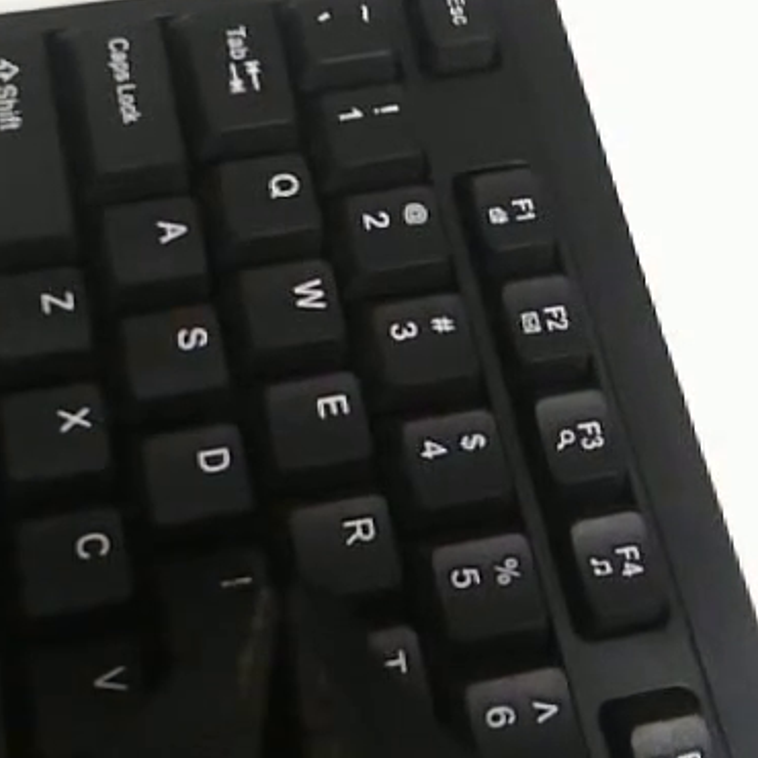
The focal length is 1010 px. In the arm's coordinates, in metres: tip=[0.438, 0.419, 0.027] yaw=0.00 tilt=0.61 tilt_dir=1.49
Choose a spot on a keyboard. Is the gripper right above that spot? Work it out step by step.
Keyboard: at (85, 347)
Where the gripper would land: (269, 710)
Gap right in the image ≈ -0.028 m
Gap up in the image ≈ 0.051 m
Image right, in the arm's axes = (cos(yaw), sin(yaw)) = (cos(0.00), sin(0.00)) = (1.000, 0.000)
Image up, in the arm's axes = (-sin(yaw), cos(yaw)) = (0.000, 1.000)
Move = gap right * image right + gap up * image up = -0.028 * (1.000, 0.000) + 0.051 * (0.000, 1.000) = (-0.028, 0.051) m
Target = tip + move = (0.438, 0.419) + (-0.028, 0.051) = (0.410, 0.470) m
Length of the move = sqrt((-0.028)^2 + 0.051^2) = 0.058 m
Lined up (within 0.02 m)? 0.058 >= 0.02, so no
